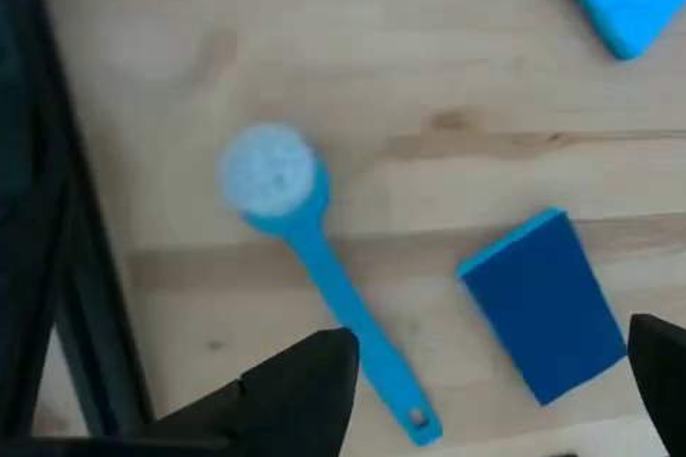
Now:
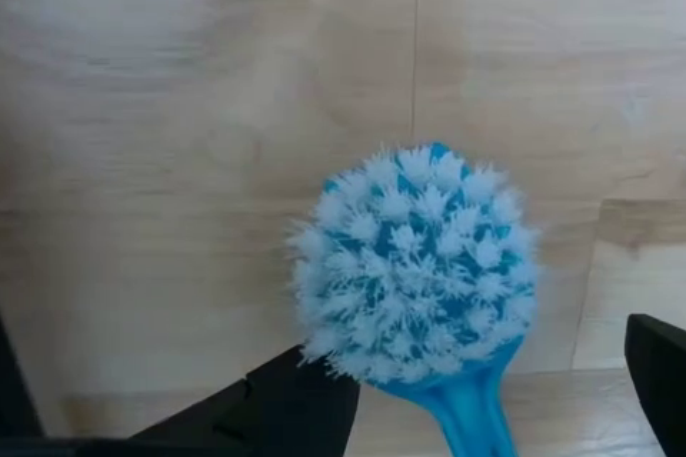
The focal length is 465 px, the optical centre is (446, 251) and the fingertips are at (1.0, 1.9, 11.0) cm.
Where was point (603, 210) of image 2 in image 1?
[390, 142]
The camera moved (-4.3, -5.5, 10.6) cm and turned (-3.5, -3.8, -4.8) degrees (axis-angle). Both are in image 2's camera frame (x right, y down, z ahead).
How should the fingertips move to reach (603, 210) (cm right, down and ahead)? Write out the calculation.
Same point in image 1: (390, 142)
Lens distortion: small
Without the rotation = (390, 142) rotated by (3.5, 3.8, 4.8) degrees = (431, 109)
Shift in x = 431 - 603 = -172 px
Pixels from centre = 431 - 446 = -15 px
Depth = (focal length · move right - pixels from centre · move ahead) / shift = (465 · (-4.3) - (-15) · 10.6) / (-172) = (-1999.5 - (-159)) / (-172) = -1840.5 / (-172) = 10.7 cm
Right of the camera = (x - centre x) · depth / focal length = (603 - 446) · 10.7 / 465 = 3.6 cm
Down from the camera = (y - centre y) · depth / focal length = (210 - 251) · 10.7 / 465 = -0.9 cm
Offset = (right, down, depth) - fingertips = (3.6, -0.9, 10.7) - (1.0, 1.9, 11.0) = (2.6, -2.8, -0.3) cm
Is that point where the fingertips would close? no
